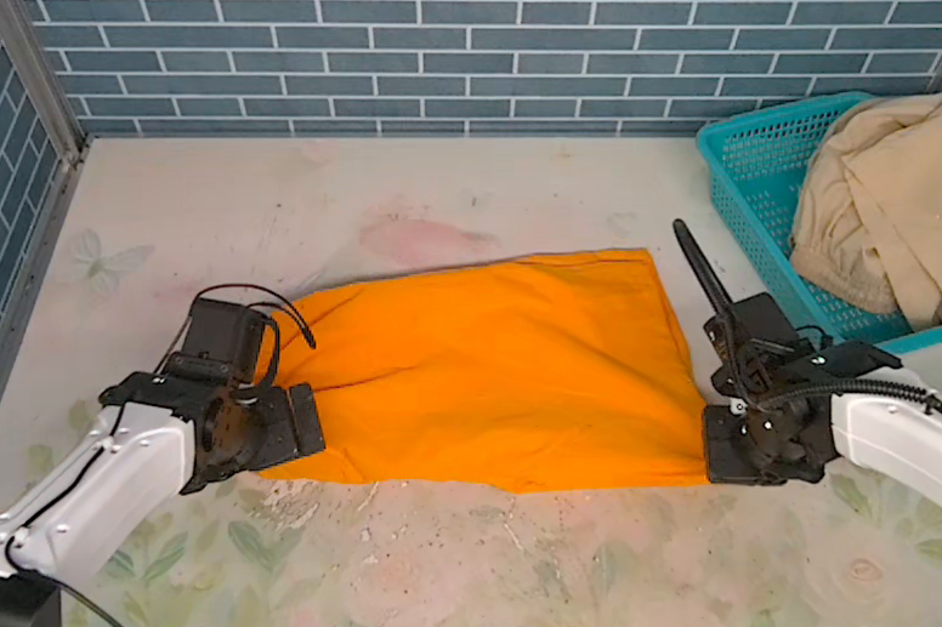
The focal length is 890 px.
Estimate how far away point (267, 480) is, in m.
0.924
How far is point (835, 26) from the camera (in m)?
1.153
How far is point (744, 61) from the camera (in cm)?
118.8
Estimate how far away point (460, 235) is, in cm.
114.2
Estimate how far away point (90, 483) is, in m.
0.529
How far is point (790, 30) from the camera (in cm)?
115.2
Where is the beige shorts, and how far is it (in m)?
(898, 200), 1.023 m
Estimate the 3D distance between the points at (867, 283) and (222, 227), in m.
0.784
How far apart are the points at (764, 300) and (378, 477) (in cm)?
43.1
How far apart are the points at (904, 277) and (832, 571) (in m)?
0.332
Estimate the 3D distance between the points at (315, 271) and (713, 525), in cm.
53.9
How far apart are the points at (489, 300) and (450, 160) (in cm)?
27.4
